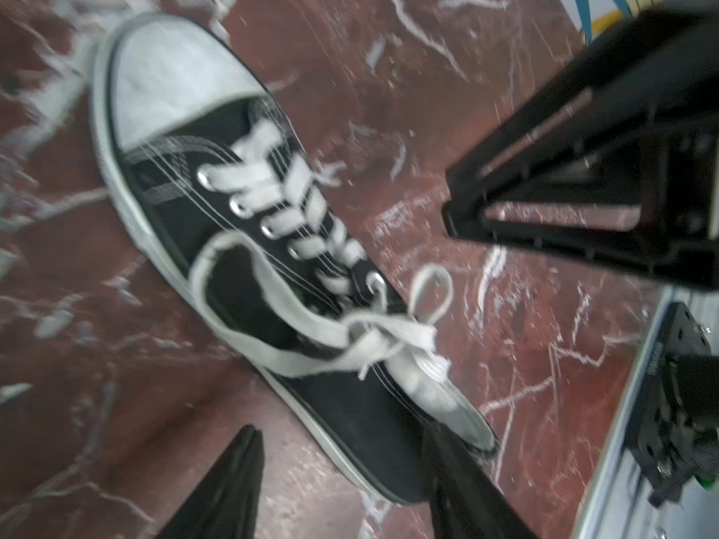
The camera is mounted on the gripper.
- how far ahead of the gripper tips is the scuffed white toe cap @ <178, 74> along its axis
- approx. 92 millimeters
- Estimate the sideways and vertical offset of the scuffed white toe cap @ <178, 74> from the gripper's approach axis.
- 71 millimeters to the left / 94 millimeters up
